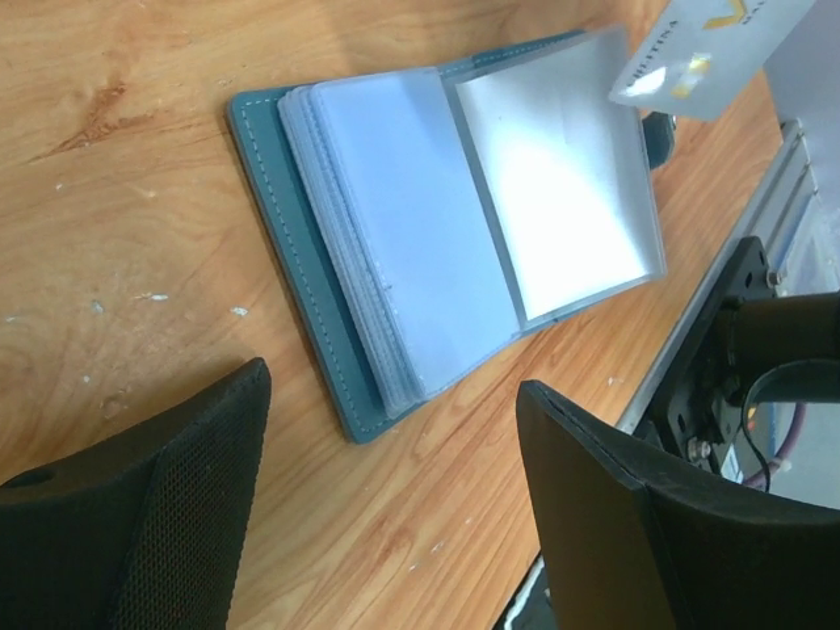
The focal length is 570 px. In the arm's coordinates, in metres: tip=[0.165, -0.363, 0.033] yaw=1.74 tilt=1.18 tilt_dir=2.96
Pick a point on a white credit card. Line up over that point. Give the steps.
White credit card: pixel (714, 38)
Spot straight below the gripper: (350, 393)
Gap right in the picture ≈ 0.053 m
Gap up in the picture ≈ 0.092 m
Picture right, in the arm's axes = (cos(yaw), sin(yaw)) = (cos(1.74), sin(1.74)) = (-0.168, 0.986)
Picture up, in the arm's axes = (-sin(yaw), cos(yaw)) = (-0.986, -0.168)
Move = gap right × picture right + gap up × picture up = 0.053 × (-0.168, 0.986) + 0.092 × (-0.986, -0.168) = (-0.100, 0.037) m
New position = tip + move = (0.165, -0.363) + (-0.100, 0.037) = (0.065, -0.326) m
Distance to move = √((-0.100)² + 0.037²) = 0.107 m
Already lined up (within 0.02 m)? 0.107 ≥ 0.02, so no
